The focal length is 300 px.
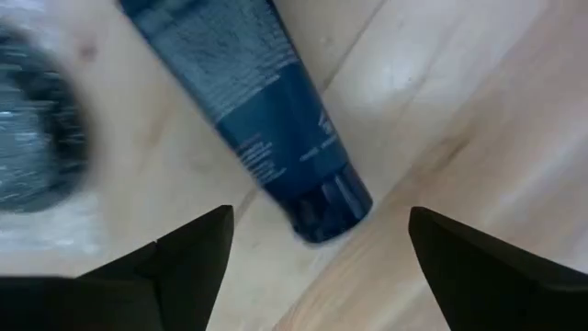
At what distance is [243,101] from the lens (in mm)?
85

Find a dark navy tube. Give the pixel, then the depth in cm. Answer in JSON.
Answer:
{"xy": [248, 109], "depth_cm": 8.6}

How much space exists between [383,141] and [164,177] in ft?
0.273

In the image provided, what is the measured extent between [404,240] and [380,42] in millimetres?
77

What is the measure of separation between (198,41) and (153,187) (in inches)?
2.44

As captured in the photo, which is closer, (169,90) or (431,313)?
(169,90)

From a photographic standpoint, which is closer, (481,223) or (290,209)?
(290,209)

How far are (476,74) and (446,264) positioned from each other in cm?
6.3

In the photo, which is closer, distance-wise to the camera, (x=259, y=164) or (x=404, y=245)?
(x=259, y=164)

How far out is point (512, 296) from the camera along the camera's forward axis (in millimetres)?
62

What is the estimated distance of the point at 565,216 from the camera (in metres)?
0.117

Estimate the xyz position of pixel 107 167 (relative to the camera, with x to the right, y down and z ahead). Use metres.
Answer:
(-0.072, 0.000, 0.113)

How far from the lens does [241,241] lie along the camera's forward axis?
0.407 feet

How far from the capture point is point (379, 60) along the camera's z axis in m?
0.098

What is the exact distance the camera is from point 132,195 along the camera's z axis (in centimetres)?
11.7

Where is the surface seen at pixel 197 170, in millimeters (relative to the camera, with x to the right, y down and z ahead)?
(-37, 1, 113)

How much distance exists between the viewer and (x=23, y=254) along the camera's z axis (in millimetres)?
129

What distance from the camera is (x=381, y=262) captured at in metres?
0.127
